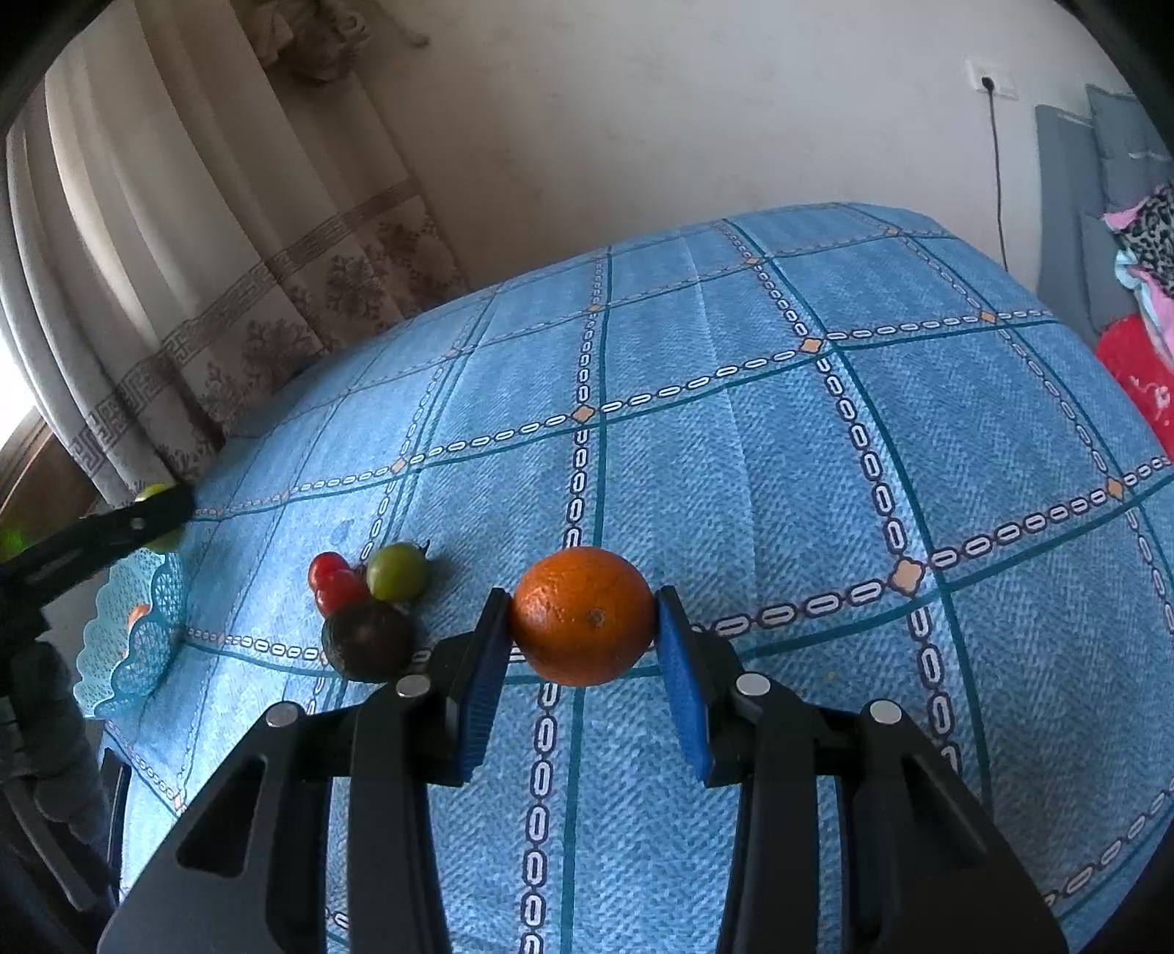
Seen from in front of a backlit sign showing this photo, does the orange at 585,607 appear to the left or right of the dark round fruit at 368,641? right
If a depth cutoff kept only the closer of the dark round fruit at 368,641 and the orange at 585,607, would the dark round fruit at 368,641 be kept? no
If someone denied that the orange at 585,607 is nearer the camera than the dark round fruit at 368,641, would they be wrong or right? wrong
If the dark round fruit at 368,641 were mistakenly moved to exactly where the orange at 585,607 is, would it shift to the left or right? right
The blue checked cloth at 825,425 would fall on which page of a book spread, right or left, if the image is printed mirrored? left
